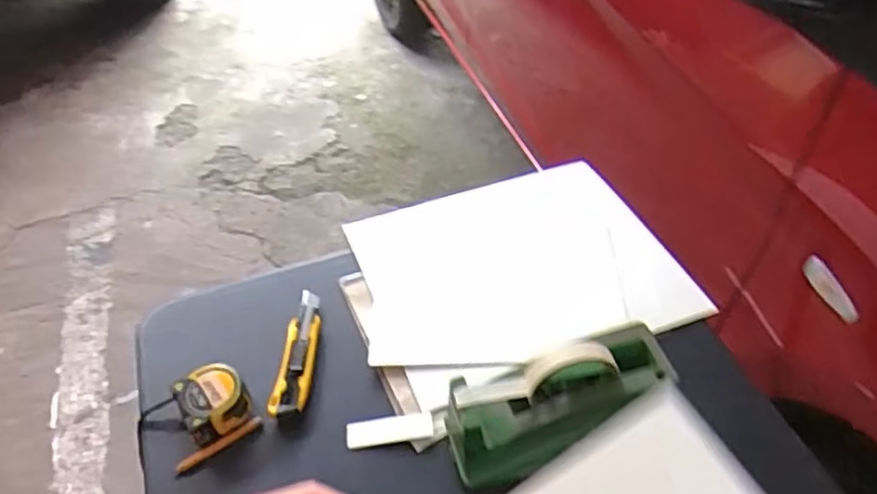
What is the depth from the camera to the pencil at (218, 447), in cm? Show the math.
Edges: (175, 470), (261, 419)
True size across the line of sight ≈ 9.8 cm
Size in the image = √((261 − 175)² + (470 − 419)²) = 100 px
Focal length ≈ 710 px
Distance = focal length × true size ÷ size in the image = 710 × 9.8 ÷ 100 = 69.6 cm
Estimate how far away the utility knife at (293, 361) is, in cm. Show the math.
Edges: (312, 292), (278, 417)
True size across the line of sight ≈ 13.9 cm
Size in the image = √((312 − 278)² + (417 − 292)²) = 130 px
Distance = focal length × true size ÷ size in the image = 710 × 13.9 ÷ 130 = 75.9 cm
